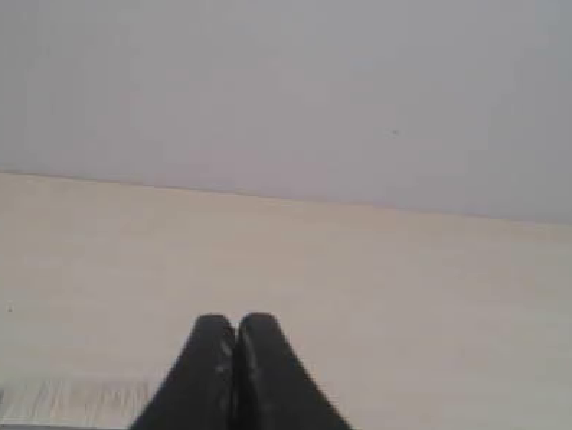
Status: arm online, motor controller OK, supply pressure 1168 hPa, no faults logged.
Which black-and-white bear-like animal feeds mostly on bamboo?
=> The giant panda feeds mostly on bamboo.
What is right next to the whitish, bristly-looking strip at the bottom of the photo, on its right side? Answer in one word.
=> Gripper
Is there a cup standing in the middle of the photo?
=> No, there is no cup in the photo.
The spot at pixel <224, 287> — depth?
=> It's roughly 55.3 cm from the lens.
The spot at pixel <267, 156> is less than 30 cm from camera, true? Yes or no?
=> No.
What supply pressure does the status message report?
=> The reported supply pressure is 1168 hPa.
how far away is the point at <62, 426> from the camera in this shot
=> 40.7 cm, roughly.
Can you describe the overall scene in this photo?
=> A pale, light wood-coloured surface stretches across the lower part of the view, with a plain greyish wall-like area above it. Two dark gripper fingers reach in from the bottom, and a whitish strip with a fringed or bristly look sits at the lower left. The rest of the surface is almost empty.
